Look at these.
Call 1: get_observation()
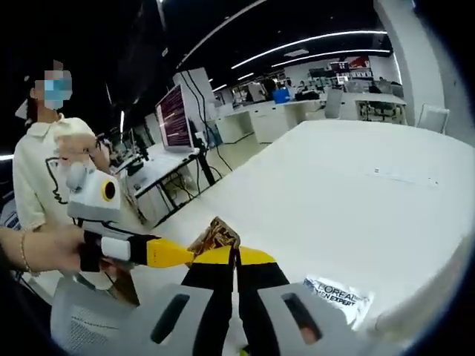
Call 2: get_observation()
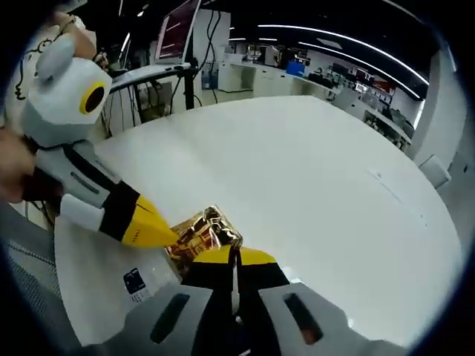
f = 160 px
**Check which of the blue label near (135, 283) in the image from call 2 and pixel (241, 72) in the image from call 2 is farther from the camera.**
pixel (241, 72) in the image from call 2

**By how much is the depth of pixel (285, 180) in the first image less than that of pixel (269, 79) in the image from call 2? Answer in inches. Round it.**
70

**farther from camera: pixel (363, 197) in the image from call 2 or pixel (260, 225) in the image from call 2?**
pixel (363, 197) in the image from call 2

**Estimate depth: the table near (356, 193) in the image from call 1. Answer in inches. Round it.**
11

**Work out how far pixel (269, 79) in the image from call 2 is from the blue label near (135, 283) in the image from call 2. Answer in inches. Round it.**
112

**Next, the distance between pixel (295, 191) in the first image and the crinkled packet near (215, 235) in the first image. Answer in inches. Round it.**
12

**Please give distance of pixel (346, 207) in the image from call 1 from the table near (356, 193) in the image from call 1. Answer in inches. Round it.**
2

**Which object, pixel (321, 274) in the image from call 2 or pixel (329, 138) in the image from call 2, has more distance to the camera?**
pixel (329, 138) in the image from call 2

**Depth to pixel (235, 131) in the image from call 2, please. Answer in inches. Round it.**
13

